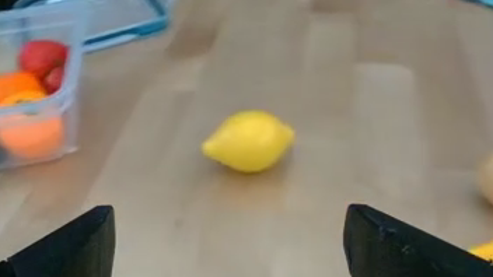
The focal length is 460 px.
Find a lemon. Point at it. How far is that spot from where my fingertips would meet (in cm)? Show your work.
Where the fingertips would meet: pixel (223, 232), depth ≈ 11.0 cm
Lemon: pixel (250, 141), depth ≈ 30.6 cm
Forward = object depth - fingertip depth = 30.6 - 11.0 = 19.6 cm
Right of the fingertips ≈ 3.6 cm
Down from the fingertips ≈ -2.7 cm
Total distance = √(forward² + right² + down²) = √(19.6² + 3.6² + (-2.7)²) = 20.1 cm
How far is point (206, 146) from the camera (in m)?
0.322
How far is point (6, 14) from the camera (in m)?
0.443
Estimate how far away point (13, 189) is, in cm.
34.5
